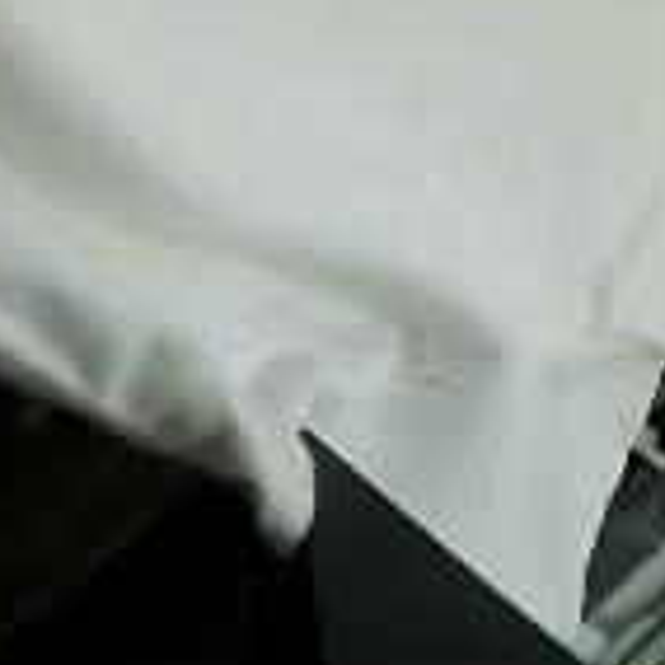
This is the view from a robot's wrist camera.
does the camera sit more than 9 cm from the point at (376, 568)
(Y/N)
Y
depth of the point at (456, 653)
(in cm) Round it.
11 cm
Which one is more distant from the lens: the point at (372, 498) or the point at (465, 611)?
The point at (372, 498)
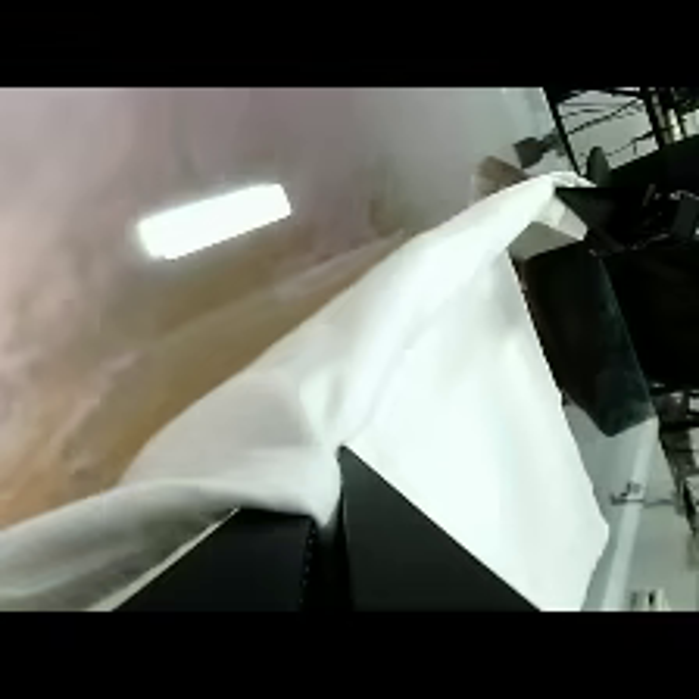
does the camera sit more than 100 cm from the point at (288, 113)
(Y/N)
N
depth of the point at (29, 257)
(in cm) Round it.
28 cm
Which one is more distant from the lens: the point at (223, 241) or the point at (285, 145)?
The point at (285, 145)
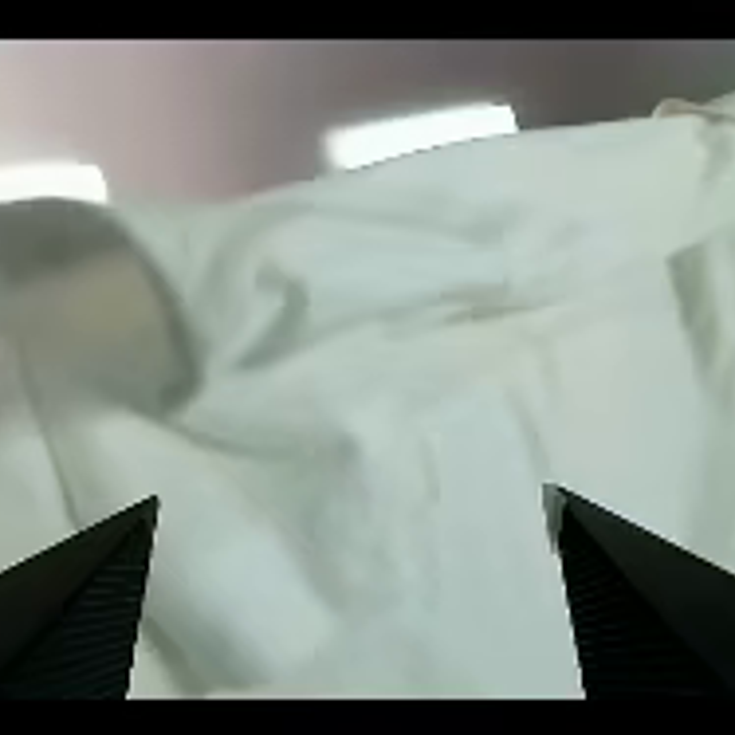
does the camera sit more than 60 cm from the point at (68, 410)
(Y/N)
N
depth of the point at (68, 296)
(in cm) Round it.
26 cm
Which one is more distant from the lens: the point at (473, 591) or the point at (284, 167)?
The point at (473, 591)
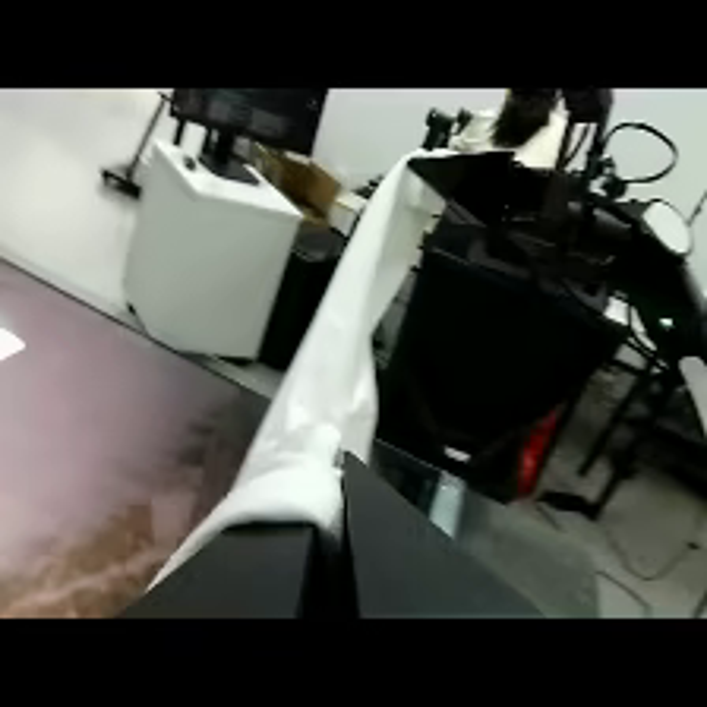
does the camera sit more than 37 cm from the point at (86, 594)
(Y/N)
Y
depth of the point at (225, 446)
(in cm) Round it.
111 cm
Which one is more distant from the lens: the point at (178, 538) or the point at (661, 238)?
The point at (661, 238)
